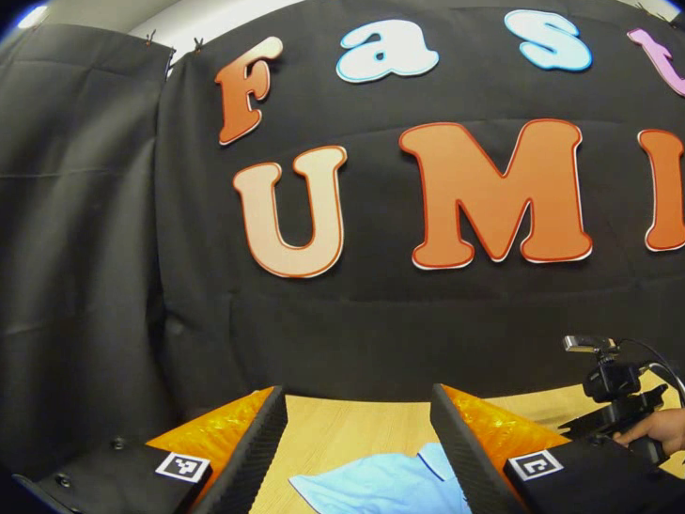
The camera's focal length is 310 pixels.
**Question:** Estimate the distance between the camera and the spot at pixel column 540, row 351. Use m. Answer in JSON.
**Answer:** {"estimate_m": 0.549}

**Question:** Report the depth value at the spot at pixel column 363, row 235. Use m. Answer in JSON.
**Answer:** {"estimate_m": 0.641}

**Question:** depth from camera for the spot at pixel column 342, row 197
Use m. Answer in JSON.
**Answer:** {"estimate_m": 0.643}

